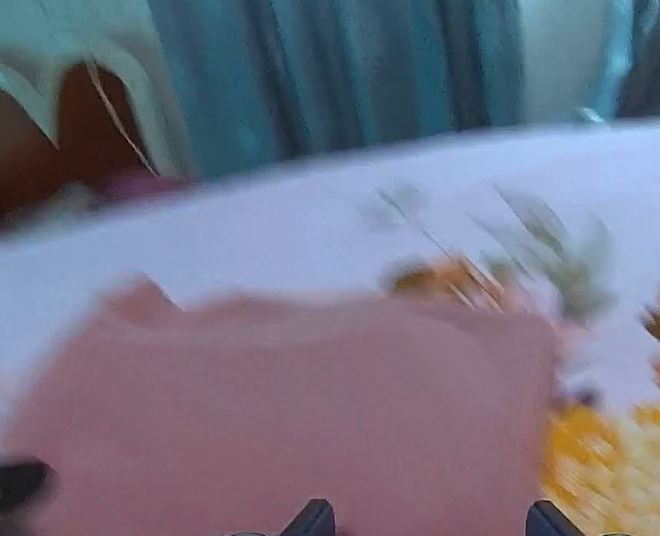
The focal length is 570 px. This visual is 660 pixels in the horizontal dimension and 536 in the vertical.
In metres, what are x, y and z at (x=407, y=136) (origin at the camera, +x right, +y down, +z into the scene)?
(0.169, -0.307, 1.305)

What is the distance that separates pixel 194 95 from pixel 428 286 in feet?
3.992

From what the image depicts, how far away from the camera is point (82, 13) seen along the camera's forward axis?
56.35 inches

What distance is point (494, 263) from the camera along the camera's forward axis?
321 mm

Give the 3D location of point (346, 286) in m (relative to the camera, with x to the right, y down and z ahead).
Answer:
(0.009, 0.011, 0.339)

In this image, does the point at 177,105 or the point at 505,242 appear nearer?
the point at 505,242

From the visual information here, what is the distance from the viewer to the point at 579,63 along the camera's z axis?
1151 millimetres

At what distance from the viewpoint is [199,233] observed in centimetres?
47.2

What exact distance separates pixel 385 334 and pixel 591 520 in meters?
0.110

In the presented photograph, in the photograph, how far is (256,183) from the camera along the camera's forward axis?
525 millimetres

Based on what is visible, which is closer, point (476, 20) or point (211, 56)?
point (476, 20)

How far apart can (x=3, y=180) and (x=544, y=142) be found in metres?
1.846

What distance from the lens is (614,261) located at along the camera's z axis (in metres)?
0.292

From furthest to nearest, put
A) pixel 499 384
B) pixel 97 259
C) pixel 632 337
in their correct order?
pixel 97 259
pixel 632 337
pixel 499 384

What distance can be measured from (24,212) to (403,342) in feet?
6.239

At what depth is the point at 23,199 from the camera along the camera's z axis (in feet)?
5.740

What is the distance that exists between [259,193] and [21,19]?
153.3cm

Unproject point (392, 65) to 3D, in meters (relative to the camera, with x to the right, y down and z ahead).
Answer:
(0.123, -0.457, 1.226)

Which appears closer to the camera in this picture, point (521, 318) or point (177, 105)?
point (521, 318)

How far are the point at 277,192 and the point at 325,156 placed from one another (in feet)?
3.009

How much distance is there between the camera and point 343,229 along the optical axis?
0.397m

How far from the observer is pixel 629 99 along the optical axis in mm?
1050

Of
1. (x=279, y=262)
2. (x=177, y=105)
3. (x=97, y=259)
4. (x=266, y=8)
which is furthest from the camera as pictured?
(x=177, y=105)
